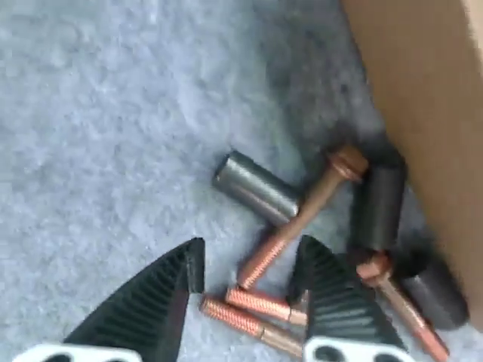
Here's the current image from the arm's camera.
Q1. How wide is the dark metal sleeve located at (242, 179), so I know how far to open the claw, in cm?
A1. Looks like 1.8 centimetres.

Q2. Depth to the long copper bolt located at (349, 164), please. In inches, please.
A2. 5.9 inches or so.

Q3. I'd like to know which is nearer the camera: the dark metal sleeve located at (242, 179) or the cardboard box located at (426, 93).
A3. That would be the cardboard box.

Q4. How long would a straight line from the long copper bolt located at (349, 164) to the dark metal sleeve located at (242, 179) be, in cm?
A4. Somewhere around 4.7 centimetres.

